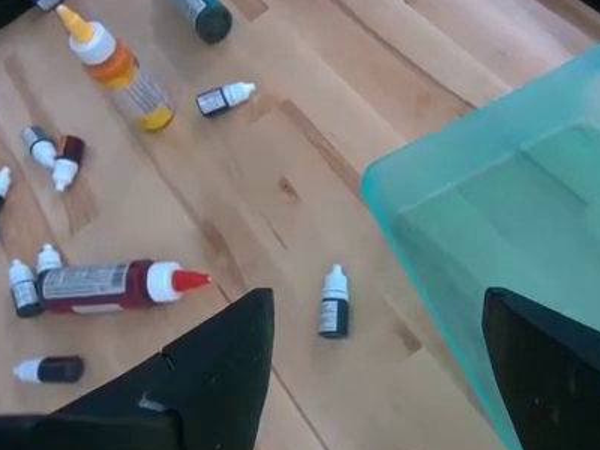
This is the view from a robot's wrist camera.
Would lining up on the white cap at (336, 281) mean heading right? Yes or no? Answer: No
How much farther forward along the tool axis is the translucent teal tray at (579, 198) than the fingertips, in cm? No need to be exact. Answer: 22 cm
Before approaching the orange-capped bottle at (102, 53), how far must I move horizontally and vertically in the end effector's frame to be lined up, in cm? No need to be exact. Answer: Left by 18 cm, up by 5 cm
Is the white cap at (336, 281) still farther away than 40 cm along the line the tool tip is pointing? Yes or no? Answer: No
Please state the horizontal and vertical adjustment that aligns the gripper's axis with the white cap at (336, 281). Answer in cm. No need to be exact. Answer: Left by 2 cm, down by 9 cm
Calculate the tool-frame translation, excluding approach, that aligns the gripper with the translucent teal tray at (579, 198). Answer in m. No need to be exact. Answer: Right by 0.15 m, down by 0.04 m
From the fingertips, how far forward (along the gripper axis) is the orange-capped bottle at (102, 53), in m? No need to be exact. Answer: 0.27 m
